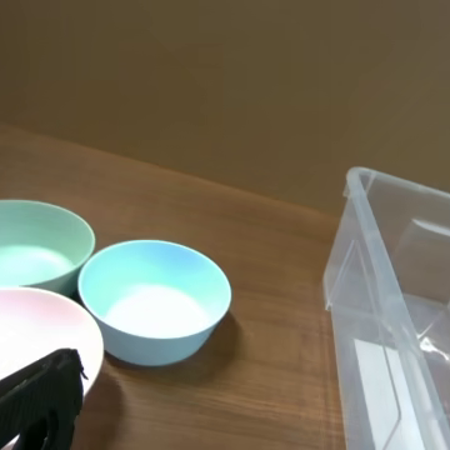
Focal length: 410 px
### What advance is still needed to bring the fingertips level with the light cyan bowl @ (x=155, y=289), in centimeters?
24.5 centimeters

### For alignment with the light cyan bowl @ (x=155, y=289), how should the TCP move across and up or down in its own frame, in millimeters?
left 117 millimeters; down 148 millimeters

